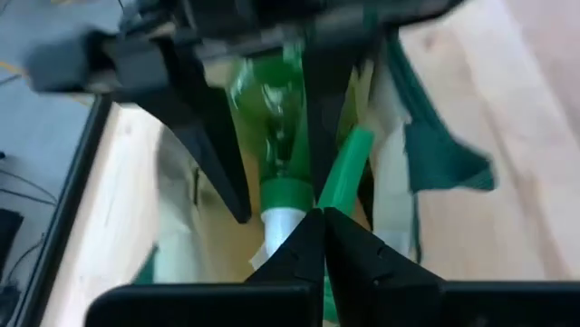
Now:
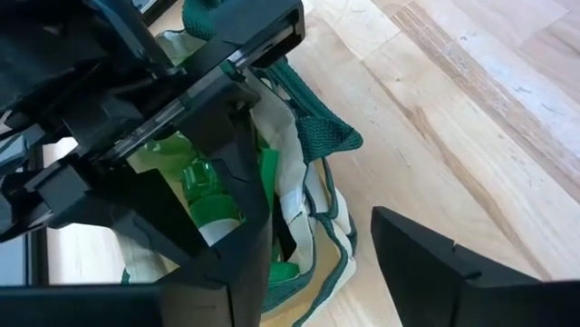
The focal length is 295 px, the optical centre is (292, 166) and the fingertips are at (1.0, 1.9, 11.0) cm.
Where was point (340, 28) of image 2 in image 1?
[474, 57]
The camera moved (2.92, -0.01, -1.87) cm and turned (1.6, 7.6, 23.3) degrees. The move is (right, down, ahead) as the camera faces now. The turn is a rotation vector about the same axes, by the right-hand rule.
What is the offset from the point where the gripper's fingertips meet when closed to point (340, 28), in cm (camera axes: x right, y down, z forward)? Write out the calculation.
Match in image 1: (474, 57)
Lens distortion: small
Corrected for the turn = (474, 57) rotated by (-1.6, -7.6, -23.3) degrees = (372, 21)
Parallax in x = 372 - 340 = 32 px
Pixels from centre = 372 - 292 = 80 px
Depth = (focal length * move right - pixels from centre * move ahead) / parallax = (295 * 2.92 - 80 * (-1.87)) / 32 = (861.4 - (-149.6)) / 32 = 1011 / 32 = 31.6 cm
Right of the camera = (x - centre x) * depth / focal length = (340 - 292) * 31.6 / 295 = 5.1 cm
Down from the camera = (y - centre y) * depth / focal length = (28 - 166) * 31.6 / 295 = -14.8 cm
Offset = (right, down, depth) - fingertips = (5.1, -14.8, 31.6) - (1.0, 1.9, 11.0) = (4.1, -16.7, 20.6) cm
Between the fingers? no
